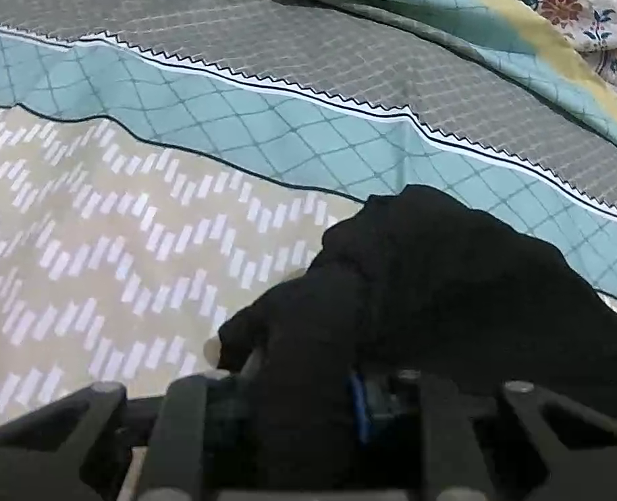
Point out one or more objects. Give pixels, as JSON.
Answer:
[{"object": "black pants", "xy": [470, 283]}]

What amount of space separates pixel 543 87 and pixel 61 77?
1.170ft

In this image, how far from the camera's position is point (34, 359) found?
171 mm

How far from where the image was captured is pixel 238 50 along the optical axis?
0.32 m

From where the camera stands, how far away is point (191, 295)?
204 mm

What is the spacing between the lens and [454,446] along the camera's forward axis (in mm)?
74

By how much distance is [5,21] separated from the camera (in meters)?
0.30

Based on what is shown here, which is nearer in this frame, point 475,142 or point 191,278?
point 191,278

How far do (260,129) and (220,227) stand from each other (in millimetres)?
75

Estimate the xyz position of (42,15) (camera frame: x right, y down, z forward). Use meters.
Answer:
(-0.199, -0.173, 0.307)

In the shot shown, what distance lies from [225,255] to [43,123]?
13.5cm

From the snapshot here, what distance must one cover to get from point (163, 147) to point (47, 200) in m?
0.07

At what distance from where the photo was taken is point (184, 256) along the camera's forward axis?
21.5cm

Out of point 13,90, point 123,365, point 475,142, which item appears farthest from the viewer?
point 475,142

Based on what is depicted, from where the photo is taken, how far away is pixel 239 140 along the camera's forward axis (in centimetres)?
26.5

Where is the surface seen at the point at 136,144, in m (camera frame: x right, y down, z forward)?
(-0.090, -0.055, 0.248)

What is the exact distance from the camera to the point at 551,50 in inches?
14.64

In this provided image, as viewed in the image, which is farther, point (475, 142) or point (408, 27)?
point (408, 27)
